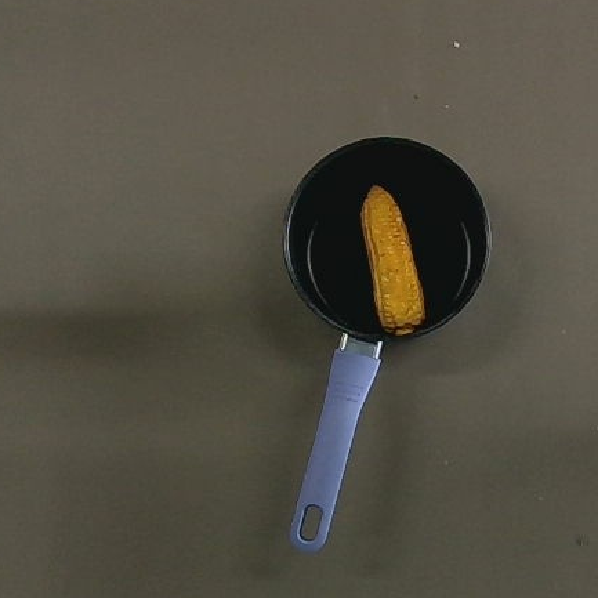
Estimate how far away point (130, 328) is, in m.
0.852
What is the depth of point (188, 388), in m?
0.848
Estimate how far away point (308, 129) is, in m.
0.876
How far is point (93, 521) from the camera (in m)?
0.840
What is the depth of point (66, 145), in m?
0.875
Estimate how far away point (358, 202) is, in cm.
86.0
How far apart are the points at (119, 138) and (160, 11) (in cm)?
12.6
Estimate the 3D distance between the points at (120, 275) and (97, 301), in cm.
3.1
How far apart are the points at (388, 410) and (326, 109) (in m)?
0.284
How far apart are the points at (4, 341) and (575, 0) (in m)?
0.609
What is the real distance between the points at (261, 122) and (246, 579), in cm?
41.3
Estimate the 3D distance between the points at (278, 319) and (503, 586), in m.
0.310
